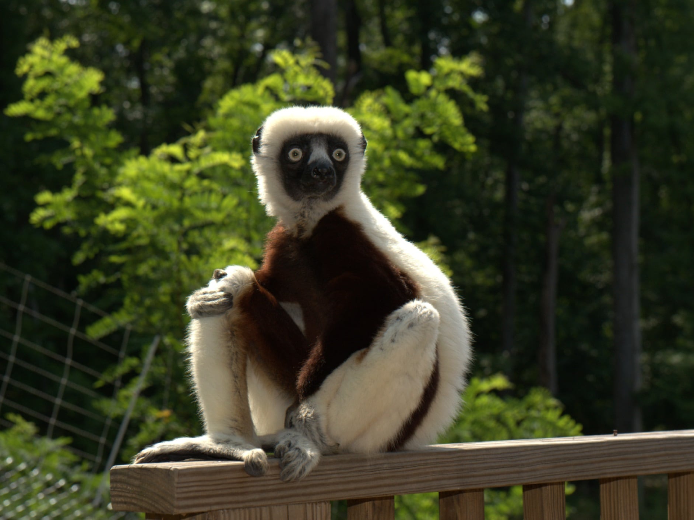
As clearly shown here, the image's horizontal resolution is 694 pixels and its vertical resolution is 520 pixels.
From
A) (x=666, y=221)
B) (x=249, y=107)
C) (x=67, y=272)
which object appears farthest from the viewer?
(x=666, y=221)

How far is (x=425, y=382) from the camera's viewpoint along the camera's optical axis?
206 centimetres

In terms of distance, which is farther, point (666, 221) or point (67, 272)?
point (666, 221)

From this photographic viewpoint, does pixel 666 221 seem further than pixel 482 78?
Yes

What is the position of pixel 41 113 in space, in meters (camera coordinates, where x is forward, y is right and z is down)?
(5.13, -1.96, -0.94)

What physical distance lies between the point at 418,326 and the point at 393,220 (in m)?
4.02

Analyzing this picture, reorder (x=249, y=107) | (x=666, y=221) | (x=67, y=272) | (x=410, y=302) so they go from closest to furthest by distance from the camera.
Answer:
(x=410, y=302)
(x=249, y=107)
(x=67, y=272)
(x=666, y=221)

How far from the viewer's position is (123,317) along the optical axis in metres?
5.14

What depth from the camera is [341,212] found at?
7.61 ft

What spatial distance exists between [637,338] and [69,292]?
1272 cm

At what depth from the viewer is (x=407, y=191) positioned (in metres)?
5.42

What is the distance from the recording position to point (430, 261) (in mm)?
2428

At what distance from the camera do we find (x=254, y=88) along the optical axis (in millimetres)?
5085

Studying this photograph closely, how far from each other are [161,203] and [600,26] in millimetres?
19413

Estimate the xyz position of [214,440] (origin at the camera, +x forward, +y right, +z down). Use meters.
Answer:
(1.90, -0.31, 0.43)

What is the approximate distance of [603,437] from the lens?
1.97 meters

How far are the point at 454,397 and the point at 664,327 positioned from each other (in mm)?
21371

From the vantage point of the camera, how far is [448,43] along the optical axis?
17508 mm

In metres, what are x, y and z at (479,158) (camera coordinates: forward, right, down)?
(20.04, 3.28, -2.52)

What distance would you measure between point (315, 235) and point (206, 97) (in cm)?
1473

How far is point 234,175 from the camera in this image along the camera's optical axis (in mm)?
4942

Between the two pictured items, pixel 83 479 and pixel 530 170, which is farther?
pixel 530 170

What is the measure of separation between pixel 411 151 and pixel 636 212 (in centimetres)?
1434
